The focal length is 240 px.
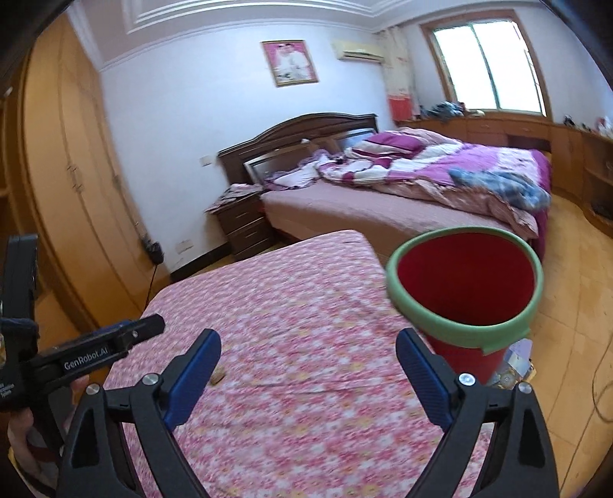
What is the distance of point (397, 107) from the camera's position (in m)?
2.710

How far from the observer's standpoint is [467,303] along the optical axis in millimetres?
405

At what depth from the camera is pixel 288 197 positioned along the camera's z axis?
64.39 inches

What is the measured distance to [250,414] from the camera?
216 millimetres

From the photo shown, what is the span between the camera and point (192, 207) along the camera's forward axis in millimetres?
2001

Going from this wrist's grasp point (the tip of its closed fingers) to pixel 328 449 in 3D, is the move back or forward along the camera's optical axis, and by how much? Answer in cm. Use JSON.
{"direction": "forward", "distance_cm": 3.5}

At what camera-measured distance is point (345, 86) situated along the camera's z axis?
2349 mm

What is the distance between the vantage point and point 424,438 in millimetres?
142

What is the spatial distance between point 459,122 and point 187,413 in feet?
11.024

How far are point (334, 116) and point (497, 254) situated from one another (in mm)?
2718

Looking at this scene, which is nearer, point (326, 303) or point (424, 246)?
point (326, 303)

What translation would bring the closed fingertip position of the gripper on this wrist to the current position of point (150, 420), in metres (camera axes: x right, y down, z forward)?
(-0.049, 0.010, -0.082)

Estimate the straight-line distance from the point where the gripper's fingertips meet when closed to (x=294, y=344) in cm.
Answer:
17.8

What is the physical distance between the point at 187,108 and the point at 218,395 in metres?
2.408

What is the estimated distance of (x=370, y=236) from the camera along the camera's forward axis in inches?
37.42

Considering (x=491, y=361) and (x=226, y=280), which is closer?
(x=491, y=361)

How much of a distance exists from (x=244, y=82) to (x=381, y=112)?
1.965 m

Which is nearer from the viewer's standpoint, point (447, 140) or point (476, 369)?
point (476, 369)

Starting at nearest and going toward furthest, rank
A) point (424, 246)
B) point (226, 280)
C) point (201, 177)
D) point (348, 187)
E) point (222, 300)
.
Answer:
point (424, 246) < point (222, 300) < point (226, 280) < point (348, 187) < point (201, 177)

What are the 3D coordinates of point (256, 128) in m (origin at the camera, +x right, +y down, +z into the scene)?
(-0.517, -1.401, 2.064)

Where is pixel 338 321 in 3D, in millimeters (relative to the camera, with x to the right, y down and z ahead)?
(41, 73, 306)

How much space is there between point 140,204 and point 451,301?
234.8cm

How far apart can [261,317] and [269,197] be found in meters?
1.642

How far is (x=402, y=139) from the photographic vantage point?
1476mm

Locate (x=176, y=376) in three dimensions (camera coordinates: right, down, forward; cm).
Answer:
(-5.0, 4.1, 7.2)

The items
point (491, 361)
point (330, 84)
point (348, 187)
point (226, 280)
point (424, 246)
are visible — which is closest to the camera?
point (491, 361)

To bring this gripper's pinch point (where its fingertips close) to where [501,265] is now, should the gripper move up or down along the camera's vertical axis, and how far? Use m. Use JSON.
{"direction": "up", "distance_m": 0.038}
